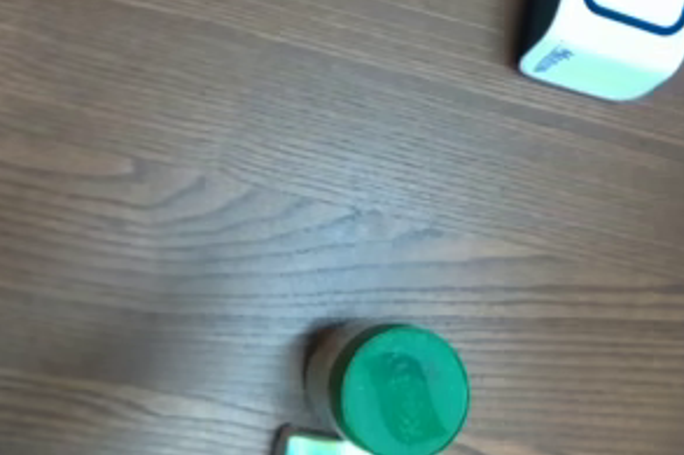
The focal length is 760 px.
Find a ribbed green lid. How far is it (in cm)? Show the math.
Pixel: (398, 386)
Endpoints: (330, 393), (468, 393)
Size in pixels = 468 − 330 = 138 px
Physical size ≈ 6.8 cm
Distance from the camera = focal length × physical size / size in pixels = 760 × 6.8 / 138 = 37.4 cm
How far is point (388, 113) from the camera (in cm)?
47.2
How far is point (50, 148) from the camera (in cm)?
41.7
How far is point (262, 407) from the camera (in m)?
0.43
